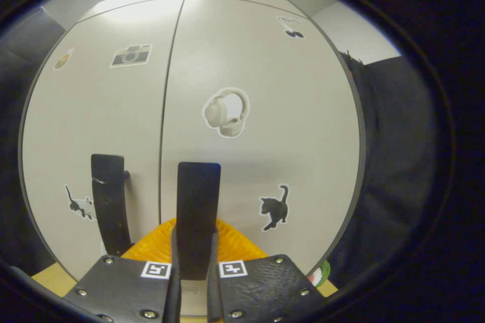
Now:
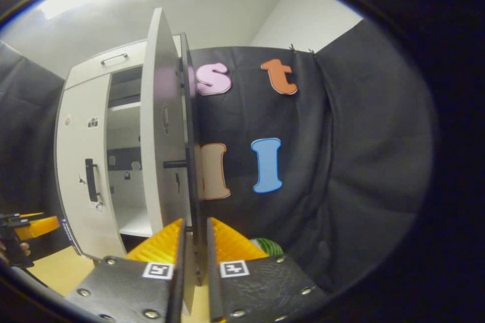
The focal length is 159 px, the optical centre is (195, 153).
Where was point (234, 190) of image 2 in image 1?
hidden
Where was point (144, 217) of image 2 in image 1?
hidden
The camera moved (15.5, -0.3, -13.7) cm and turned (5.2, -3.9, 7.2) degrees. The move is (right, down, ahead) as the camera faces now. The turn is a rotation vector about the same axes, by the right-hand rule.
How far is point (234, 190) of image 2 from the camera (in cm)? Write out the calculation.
In image 1: hidden, so can't triangulate
Depth ≈ 32.0 cm
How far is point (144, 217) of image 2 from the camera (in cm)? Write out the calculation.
In image 1: hidden, so can't triangulate
Depth ≈ 24.5 cm
